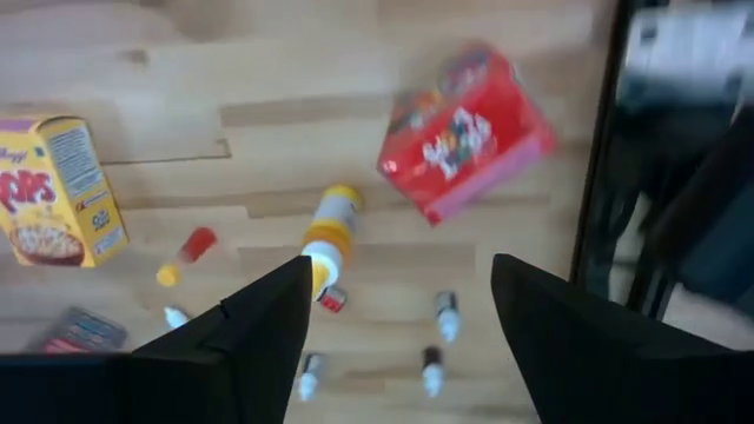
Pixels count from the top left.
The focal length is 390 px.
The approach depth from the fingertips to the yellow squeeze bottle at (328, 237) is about 13 cm.
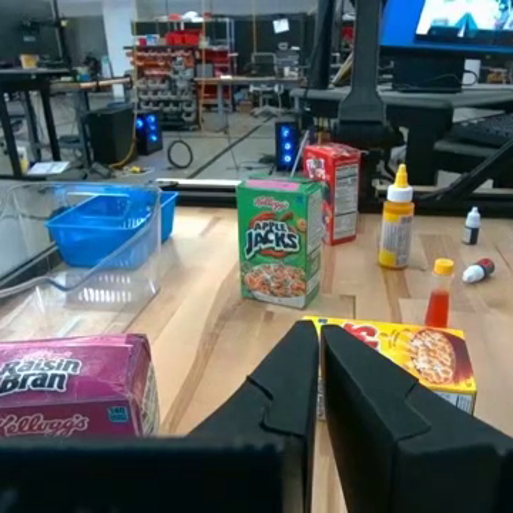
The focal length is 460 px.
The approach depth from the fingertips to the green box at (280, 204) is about 35 cm.
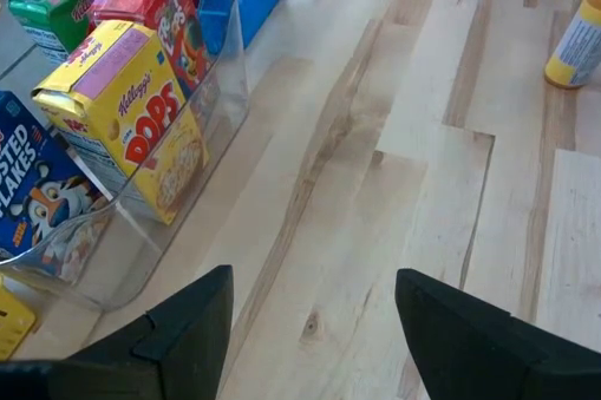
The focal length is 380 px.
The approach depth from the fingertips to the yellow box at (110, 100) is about 12 cm.
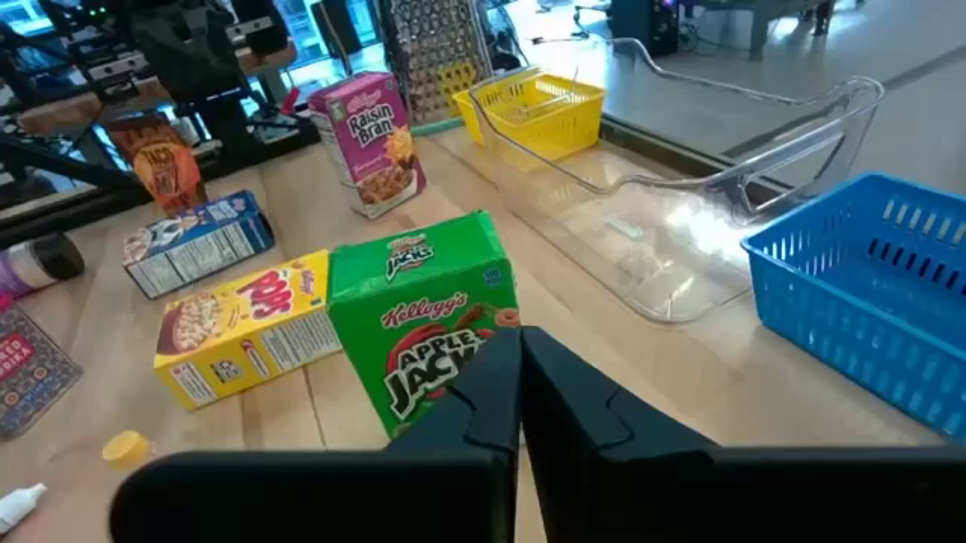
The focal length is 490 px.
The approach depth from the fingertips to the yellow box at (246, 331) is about 19 cm.
